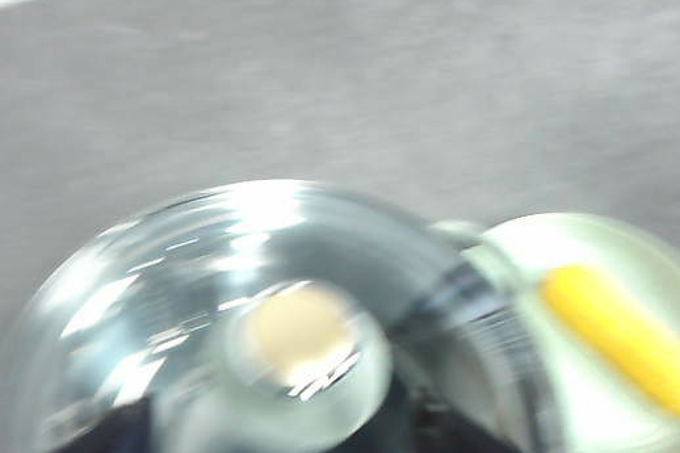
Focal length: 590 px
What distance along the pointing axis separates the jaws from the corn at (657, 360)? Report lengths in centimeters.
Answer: Ignoring sideways offset, the corn at (657, 360) is ahead of the fingertips along the approach axis by 24.8 cm.
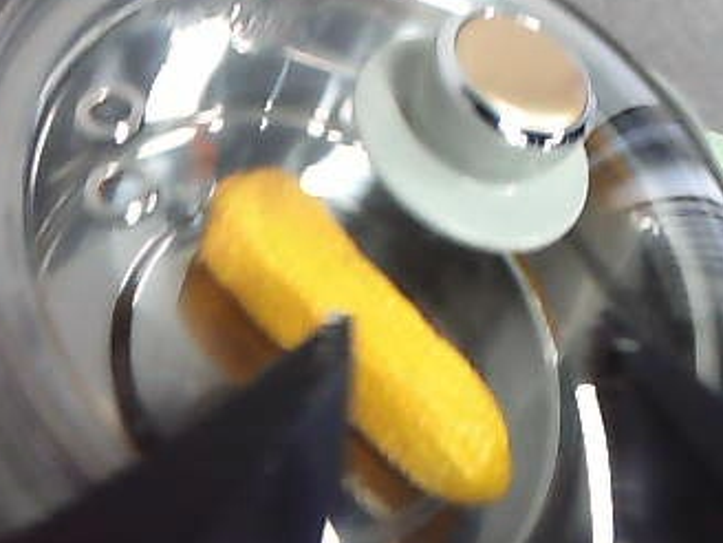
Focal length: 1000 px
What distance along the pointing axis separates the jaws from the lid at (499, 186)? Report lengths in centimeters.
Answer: Ignoring sideways offset, the lid at (499, 186) is ahead of the fingertips along the approach axis by 12.1 cm.
